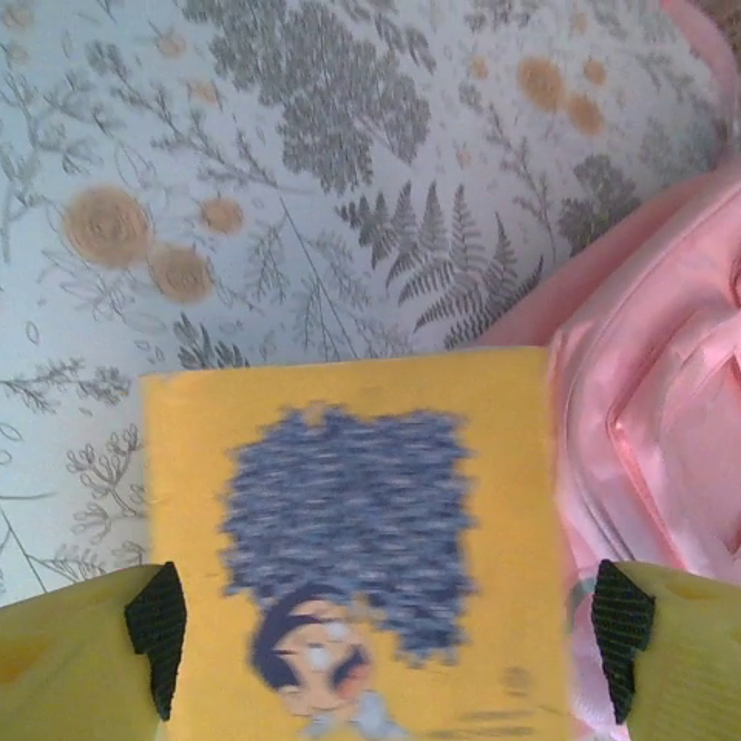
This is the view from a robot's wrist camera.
Question: In which lateral direction, left or right, does the cartoon cover seen at (x=352, y=524) sit relative to the gripper?
Answer: left

Question: Would moving the gripper 4 cm in its pointing direction leave it still before the cartoon cover seen at (x=352, y=524)?
Answer: yes

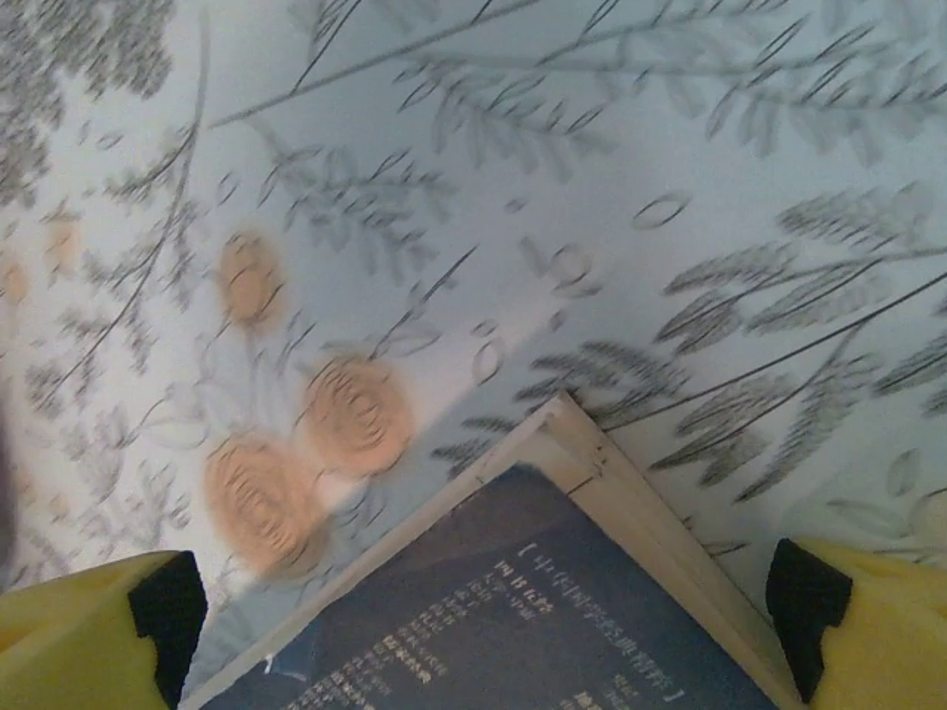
Question: In which lateral direction, left or right, does the dark blue book seen at (x=548, y=623) sit relative to the gripper?
Answer: right

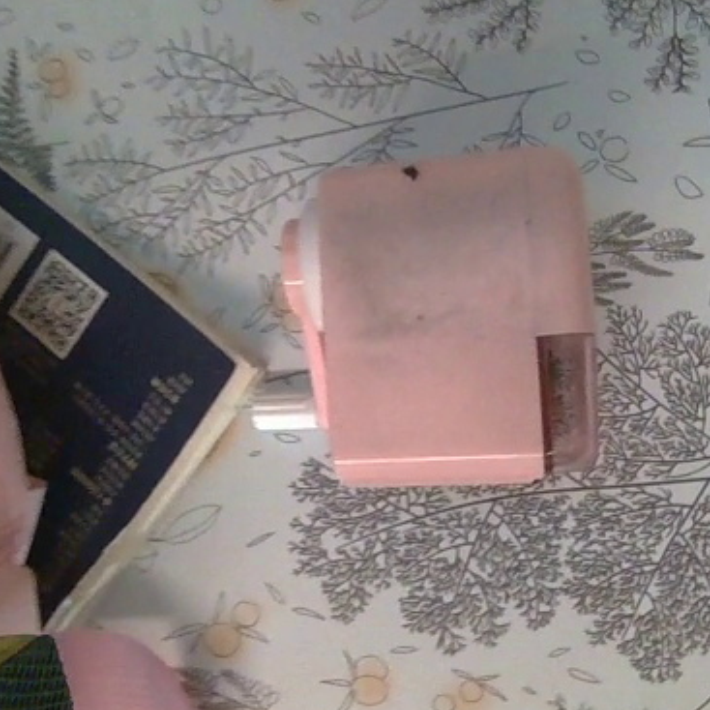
Question: In which lateral direction, left or right, does the dark blue book seen at (x=93, y=389) sit relative to the gripper?
Answer: left

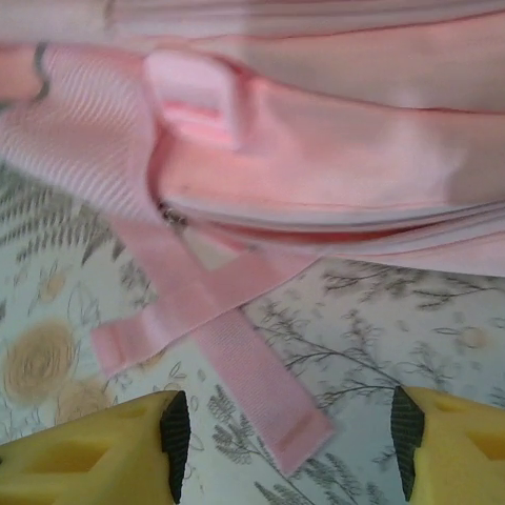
Question: In which lateral direction, left or right, does the pink webbing strap sit relative to the gripper?
Answer: left

